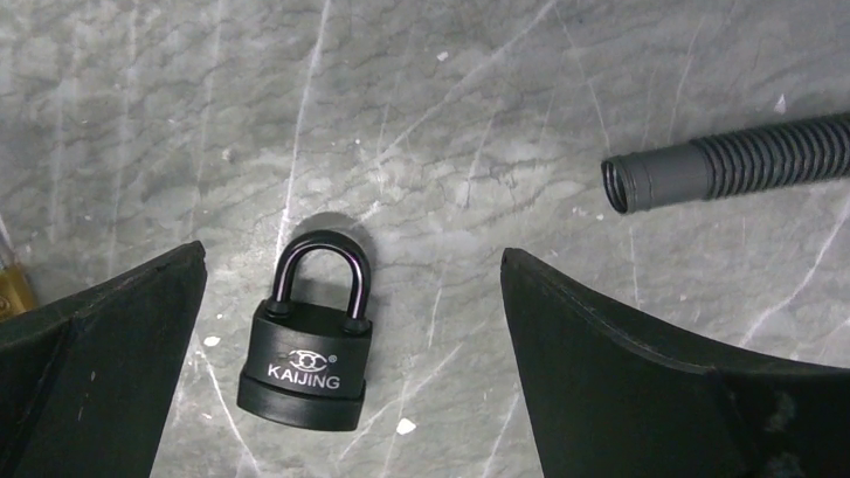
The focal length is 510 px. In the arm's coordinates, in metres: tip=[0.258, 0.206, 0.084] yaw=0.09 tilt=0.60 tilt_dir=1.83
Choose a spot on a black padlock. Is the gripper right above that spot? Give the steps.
Black padlock: pixel (312, 347)
Going straight down, the gripper lands at: (376, 191)
Offset right in the picture ≈ -0.025 m
Offset up in the picture ≈ -0.062 m
Picture right, in the arm's axes = (cos(yaw), sin(yaw)) = (cos(0.09), sin(0.09)) = (0.996, 0.090)
Picture up, in the arm's axes = (-sin(yaw), cos(yaw)) = (-0.090, 0.996)
Move = offset right · picture right + offset up · picture up = -0.025 · (0.996, 0.090) + (-0.062) · (-0.090, 0.996) = (-0.019, -0.064) m
New position = tip + move = (0.258, 0.206) + (-0.019, -0.064) = (0.239, 0.142) m
Length of the move = √((-0.019)² + (-0.064)²) = 0.067 m
Lined up (within 0.02 m)? 0.067 ≥ 0.02, so no
